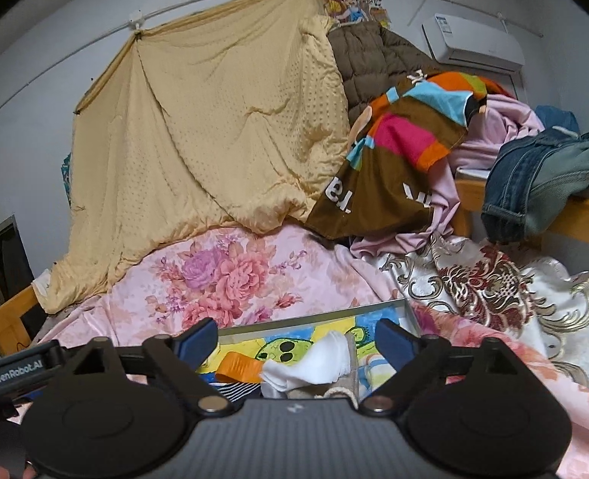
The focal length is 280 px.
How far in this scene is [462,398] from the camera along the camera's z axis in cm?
4.9

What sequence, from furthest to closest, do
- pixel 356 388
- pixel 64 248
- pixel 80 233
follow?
pixel 64 248
pixel 80 233
pixel 356 388

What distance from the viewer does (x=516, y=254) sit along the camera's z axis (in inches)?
11.83

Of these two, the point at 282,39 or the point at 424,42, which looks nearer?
the point at 282,39

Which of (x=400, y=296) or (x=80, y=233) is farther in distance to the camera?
(x=80, y=233)

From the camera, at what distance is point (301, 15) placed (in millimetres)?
976

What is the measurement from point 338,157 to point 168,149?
628 millimetres

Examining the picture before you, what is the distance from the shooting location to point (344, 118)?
73.3 cm

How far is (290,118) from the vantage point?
92.3 cm

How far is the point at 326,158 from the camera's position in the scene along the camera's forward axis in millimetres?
747

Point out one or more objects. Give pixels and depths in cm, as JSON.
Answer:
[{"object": "white soft cloth", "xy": [315, 362], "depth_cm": 26.8}]

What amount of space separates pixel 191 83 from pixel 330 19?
60.2 cm

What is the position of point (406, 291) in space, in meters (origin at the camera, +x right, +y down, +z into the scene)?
(0.186, 0.084, 0.437)

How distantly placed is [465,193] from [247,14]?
1.243 m

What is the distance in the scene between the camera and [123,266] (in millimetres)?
751

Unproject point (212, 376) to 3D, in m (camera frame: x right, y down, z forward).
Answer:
(-0.133, 0.218, 0.403)

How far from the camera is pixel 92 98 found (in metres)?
0.965

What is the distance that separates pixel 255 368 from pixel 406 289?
0.272 m
